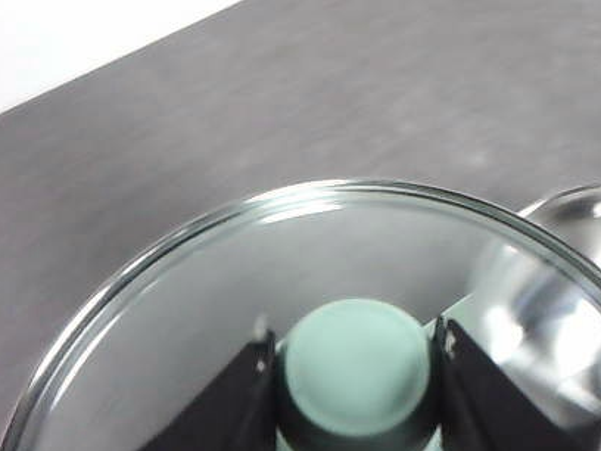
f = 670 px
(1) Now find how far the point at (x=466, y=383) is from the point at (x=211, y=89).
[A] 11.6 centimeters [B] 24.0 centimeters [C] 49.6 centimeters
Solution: C
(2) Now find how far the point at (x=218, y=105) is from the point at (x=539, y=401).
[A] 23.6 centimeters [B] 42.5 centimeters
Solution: B
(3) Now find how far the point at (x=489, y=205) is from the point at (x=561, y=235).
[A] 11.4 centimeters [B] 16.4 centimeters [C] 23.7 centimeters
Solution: A
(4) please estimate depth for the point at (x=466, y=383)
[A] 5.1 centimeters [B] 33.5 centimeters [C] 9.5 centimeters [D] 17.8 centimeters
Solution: C
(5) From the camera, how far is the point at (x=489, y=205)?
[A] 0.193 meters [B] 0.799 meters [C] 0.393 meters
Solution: A
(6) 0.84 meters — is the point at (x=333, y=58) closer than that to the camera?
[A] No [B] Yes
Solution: B
